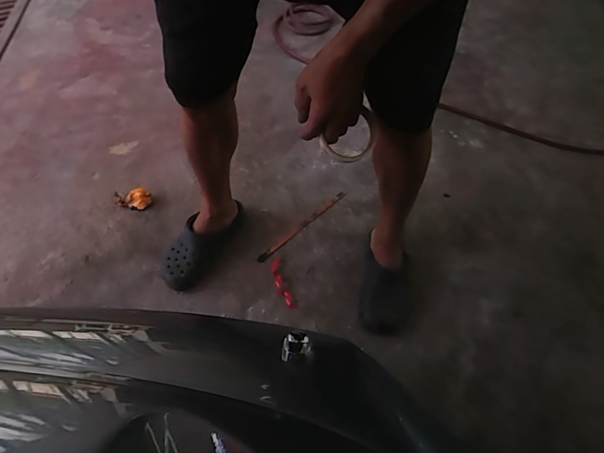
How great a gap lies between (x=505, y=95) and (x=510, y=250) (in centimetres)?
64.4

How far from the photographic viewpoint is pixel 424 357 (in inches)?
34.78

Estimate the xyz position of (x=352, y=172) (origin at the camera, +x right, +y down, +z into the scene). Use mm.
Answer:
(151, -158, 1143)

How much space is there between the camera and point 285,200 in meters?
1.063

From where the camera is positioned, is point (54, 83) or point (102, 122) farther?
point (54, 83)

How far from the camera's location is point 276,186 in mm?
1107

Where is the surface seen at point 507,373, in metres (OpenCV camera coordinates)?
(0.478, 0.341, 0.897)

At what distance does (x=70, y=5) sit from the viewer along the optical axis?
1.709 m

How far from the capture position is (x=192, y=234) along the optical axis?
95.7cm

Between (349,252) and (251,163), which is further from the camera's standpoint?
(251,163)

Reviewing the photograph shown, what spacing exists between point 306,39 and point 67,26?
1014 millimetres

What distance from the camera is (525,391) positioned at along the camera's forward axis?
2.686 ft

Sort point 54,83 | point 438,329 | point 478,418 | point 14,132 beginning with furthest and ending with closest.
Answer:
point 54,83 → point 14,132 → point 438,329 → point 478,418

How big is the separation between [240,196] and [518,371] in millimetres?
806

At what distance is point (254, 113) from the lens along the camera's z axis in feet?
4.279

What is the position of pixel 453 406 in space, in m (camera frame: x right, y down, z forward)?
(0.307, 0.365, 0.785)

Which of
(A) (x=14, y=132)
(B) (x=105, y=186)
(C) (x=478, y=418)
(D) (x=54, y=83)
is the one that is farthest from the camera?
(D) (x=54, y=83)

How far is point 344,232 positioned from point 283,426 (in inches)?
31.11

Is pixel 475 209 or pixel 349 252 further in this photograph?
pixel 475 209

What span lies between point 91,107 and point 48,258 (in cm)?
60.0

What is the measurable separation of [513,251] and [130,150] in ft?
4.033

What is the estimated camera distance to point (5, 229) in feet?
3.417

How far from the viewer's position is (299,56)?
1.498 metres
